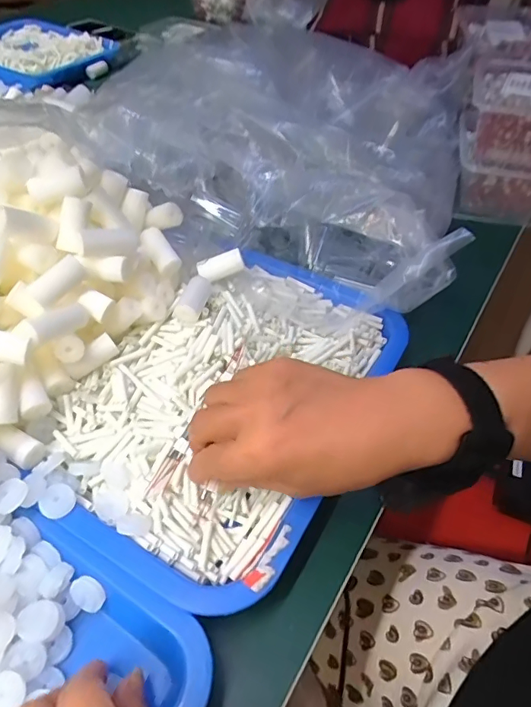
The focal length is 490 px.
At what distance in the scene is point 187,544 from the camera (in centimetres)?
30.5

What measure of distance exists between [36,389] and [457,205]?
509 mm

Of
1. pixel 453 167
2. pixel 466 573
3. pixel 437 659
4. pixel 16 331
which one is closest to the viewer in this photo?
pixel 16 331

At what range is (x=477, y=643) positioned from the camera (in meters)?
0.416

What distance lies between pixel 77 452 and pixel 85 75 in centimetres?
74.6

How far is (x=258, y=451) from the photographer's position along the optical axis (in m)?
0.265

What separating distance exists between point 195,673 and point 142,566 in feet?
0.208

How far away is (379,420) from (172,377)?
174 millimetres

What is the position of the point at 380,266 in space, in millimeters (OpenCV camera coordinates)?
(121, -92, 512)

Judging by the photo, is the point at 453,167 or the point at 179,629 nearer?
the point at 179,629

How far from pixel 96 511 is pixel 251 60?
0.491 metres

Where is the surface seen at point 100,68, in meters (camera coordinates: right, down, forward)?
(-0.275, -0.476, 0.812)

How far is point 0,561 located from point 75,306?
17.0cm

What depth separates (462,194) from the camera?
594 mm

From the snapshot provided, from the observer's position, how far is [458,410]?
0.905 feet

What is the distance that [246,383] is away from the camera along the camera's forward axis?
0.301m

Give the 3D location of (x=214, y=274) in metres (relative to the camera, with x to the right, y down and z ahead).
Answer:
(-0.045, -0.069, 0.424)

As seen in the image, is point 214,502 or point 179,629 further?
point 214,502

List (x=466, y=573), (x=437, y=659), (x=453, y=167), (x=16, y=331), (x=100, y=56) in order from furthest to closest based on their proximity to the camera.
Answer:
1. (x=100, y=56)
2. (x=453, y=167)
3. (x=466, y=573)
4. (x=437, y=659)
5. (x=16, y=331)

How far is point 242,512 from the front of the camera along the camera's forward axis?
33.0cm

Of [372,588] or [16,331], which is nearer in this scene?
[16,331]

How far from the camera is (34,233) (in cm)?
34.6

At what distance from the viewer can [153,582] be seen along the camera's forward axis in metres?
0.278
